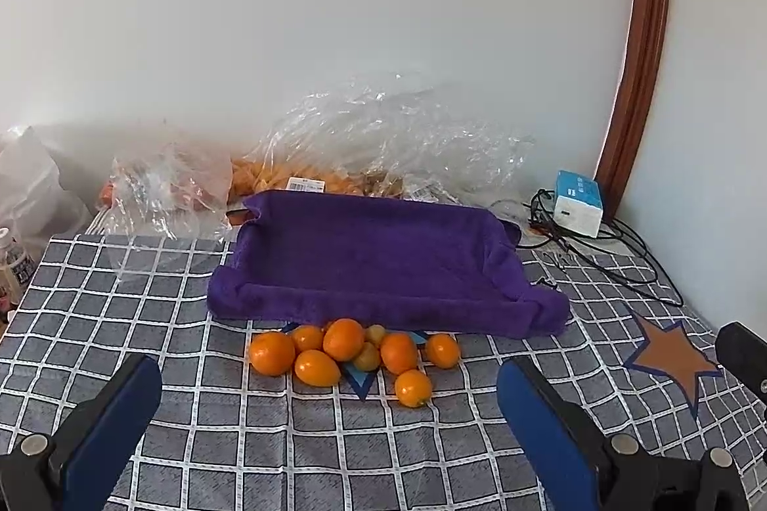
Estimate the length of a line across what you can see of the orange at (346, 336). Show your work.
Physical size ≈ 3.9 cm
Opposite edges: (331, 356), (358, 322)
Apparent size = √((358 - 331)² + (356 - 322)²) = 43 px
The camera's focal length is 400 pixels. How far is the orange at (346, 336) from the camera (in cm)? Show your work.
Distance from the camera = focal length × physical size / apparent size = 400 × 3.9 / 43 = 36.3 cm
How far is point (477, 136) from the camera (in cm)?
59.0
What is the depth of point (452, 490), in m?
0.266
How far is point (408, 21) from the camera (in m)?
0.565
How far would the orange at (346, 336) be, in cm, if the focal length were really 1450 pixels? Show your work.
Distance from the camera = focal length × physical size / apparent size = 1450 × 3.9 / 43 = 131.5 cm
